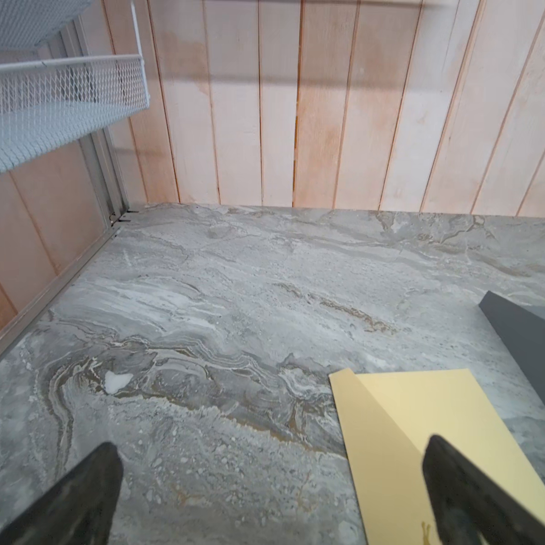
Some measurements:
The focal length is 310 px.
With respect to the gripper tips, the lateral displacement of the envelope seen at (393, 407) is eight centimetres to the right.
Ignoring sideways offset, the envelope seen at (393, 407) is ahead of the fingertips along the tool axis by nine centimetres.
